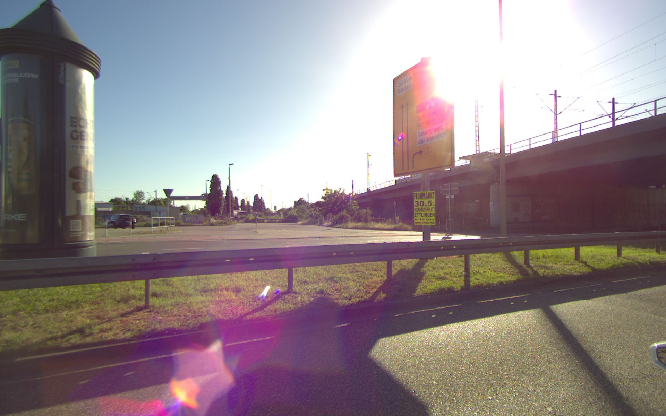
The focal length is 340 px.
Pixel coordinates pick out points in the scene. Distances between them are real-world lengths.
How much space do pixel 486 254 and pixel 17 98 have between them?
35.2 ft

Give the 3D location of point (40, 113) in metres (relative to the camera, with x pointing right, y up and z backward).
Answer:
(-5.53, 1.75, -6.40)

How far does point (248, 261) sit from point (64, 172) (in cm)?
476

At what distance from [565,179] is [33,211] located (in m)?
47.0

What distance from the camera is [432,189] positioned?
5728cm

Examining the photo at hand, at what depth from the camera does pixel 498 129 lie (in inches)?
443

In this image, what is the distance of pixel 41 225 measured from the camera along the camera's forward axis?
6366 millimetres

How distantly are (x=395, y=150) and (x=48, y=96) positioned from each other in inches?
329

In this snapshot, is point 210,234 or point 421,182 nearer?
point 210,234

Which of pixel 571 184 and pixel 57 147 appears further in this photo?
pixel 571 184

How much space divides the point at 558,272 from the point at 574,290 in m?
1.05

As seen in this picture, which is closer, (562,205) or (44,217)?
(44,217)

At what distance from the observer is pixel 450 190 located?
2474 centimetres

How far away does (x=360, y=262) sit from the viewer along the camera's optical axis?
25.0 ft

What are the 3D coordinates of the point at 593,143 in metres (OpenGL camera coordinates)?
(18.71, 4.69, -24.78)

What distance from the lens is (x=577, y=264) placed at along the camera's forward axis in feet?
25.2

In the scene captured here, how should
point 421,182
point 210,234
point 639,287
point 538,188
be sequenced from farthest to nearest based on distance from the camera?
1. point 421,182
2. point 538,188
3. point 210,234
4. point 639,287

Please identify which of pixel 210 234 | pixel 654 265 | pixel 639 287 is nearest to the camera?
pixel 639 287

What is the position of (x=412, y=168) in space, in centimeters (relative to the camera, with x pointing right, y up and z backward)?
(222, 117, -980)

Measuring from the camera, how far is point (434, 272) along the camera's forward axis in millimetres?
6697

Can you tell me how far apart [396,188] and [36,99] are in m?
62.2

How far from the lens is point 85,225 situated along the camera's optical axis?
7.11 meters

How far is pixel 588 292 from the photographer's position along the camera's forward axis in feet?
19.3
